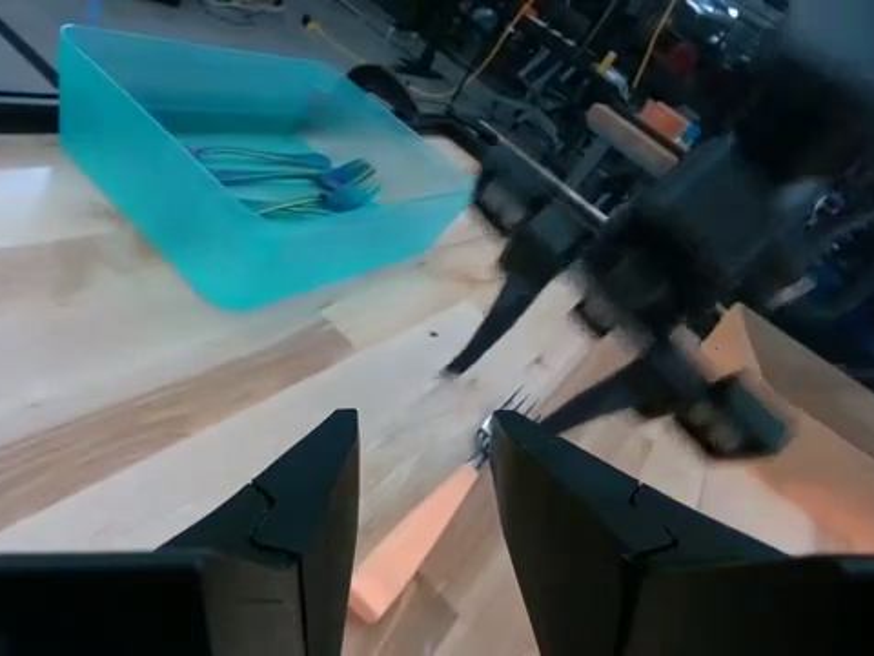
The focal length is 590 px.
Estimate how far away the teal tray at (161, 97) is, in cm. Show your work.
True span ≈ 26.3 cm
Edges: (68, 154), (459, 213)
Span in pixels = √((459 − 68)² + (213 − 154)²) = 395 px
Depth = focal length × true span ÷ span in pixels = 590 × 26.3 ÷ 395 = 39.3 cm
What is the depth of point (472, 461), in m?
0.32
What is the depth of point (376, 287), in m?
0.41
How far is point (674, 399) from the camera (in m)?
0.25
